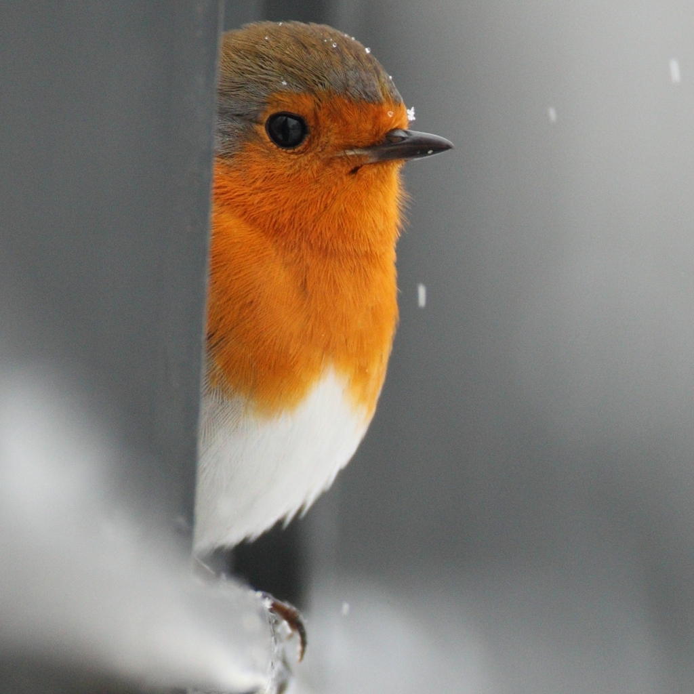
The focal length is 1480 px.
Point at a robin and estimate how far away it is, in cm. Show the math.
Location: (298, 268)
Edge pixels: (257, 534), (327, 26)
Span in pixels = √((327 - 257)² + (534 - 26)²) = 513 px
True span ≈ 9.3 cm
Distance = focal length × true span / span in pixels = 1480 × 9.3 / 513 = 26.8 cm
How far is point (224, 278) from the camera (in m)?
0.254
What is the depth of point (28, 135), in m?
0.162
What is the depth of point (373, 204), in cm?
27.4
